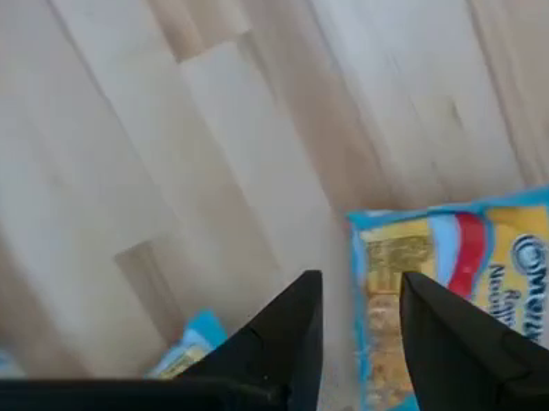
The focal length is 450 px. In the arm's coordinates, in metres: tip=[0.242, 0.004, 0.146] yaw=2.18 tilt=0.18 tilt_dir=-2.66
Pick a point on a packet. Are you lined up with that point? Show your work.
Packet: at (474, 244)
Spot straight below the gripper: (335, 198)
Offset right in the picture ≈ 0.068 m
Offset up in the picture ≈ -0.017 m
Picture right, in the arm's axes = (cos(yaw), sin(yaw)) = (cos(2.18), sin(2.18)) = (-0.572, 0.820)
Picture up, in the arm's axes = (-sin(yaw), cos(yaw)) = (-0.820, -0.572)
Move = offset right · picture right + offset up · picture up = 0.068 · (-0.572, 0.820) + (-0.017) · (-0.820, -0.572) = (-0.025, 0.065) m
New position = tip + move = (0.242, 0.004) + (-0.025, 0.065) = (0.217, 0.069) m
Length of the move = √((-0.025)² + 0.065²) = 0.070 m
Lined up (within 0.02 m)? 0.070 ≥ 0.02, so no
